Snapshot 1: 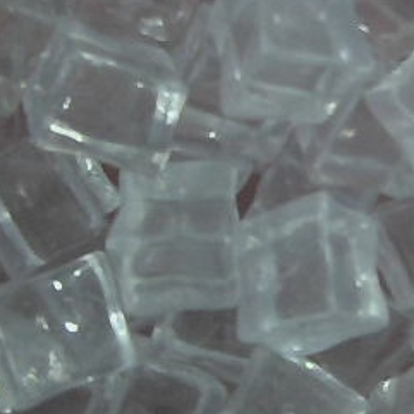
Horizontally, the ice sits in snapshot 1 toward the right.
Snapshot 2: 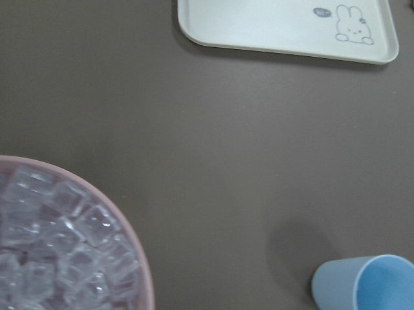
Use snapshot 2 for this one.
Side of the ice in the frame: left.
